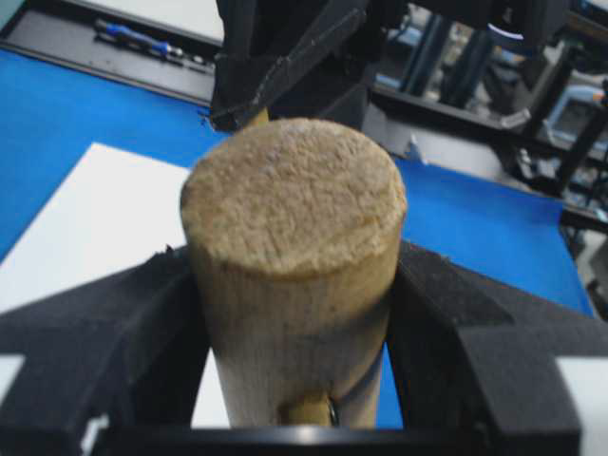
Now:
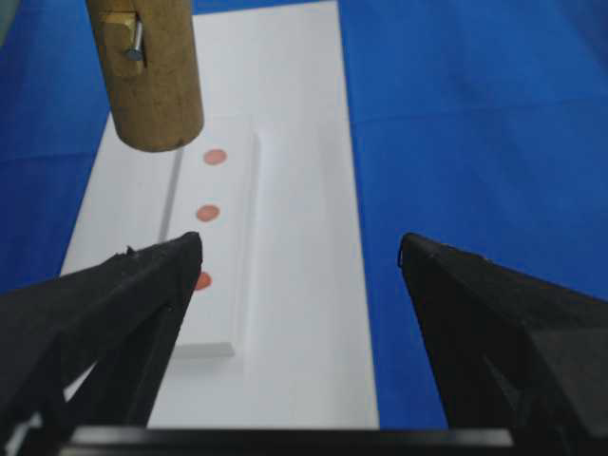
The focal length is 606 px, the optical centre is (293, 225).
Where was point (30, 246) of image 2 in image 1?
out of view
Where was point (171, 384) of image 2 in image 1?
out of view
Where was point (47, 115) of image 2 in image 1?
out of view
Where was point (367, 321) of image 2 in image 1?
out of view
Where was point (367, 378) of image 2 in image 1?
out of view
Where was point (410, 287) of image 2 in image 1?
on the gripper
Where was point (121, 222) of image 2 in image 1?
out of view
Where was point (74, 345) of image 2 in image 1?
on the gripper
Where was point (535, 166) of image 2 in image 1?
out of view
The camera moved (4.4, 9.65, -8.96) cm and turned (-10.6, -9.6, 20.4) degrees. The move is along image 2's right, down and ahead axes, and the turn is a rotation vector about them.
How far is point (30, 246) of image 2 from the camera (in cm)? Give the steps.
Same point in image 1: out of view, so can't triangulate
Depth ≈ 48.4 cm
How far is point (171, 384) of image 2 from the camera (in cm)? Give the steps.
Same point in image 1: out of view, so can't triangulate
Depth ≈ 38.9 cm
